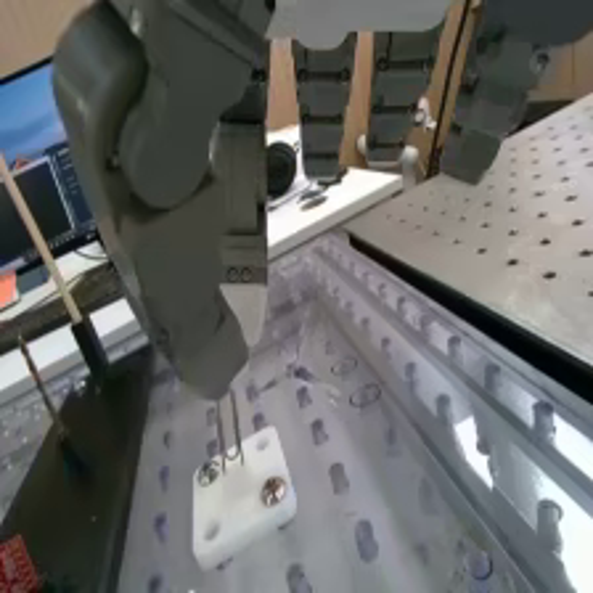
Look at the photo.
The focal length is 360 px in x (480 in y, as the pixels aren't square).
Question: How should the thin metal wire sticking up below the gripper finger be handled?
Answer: Gently, to avoid bending it

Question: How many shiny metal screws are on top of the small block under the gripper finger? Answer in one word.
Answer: Two

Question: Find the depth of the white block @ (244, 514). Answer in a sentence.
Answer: From the viewpoint of this photo, the white block @ (244, 514) is 13.3 centimetres away.

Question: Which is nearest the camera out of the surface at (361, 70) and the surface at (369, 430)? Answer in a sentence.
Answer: Of the surface at (369, 430) and the surface at (361, 70), the one nearer the lens is the surface at (369, 430).

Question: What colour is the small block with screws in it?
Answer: White

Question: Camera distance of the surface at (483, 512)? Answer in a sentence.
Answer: The surface at (483, 512) appears at a camera distance of 11.3 centimetres.

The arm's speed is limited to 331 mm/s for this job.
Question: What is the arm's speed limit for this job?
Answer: The arm's speed limit is 331 mm/s.

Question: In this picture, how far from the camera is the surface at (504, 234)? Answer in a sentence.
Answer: From where the picture was taken, the surface at (504, 234) is about 24.2 centimetres away.

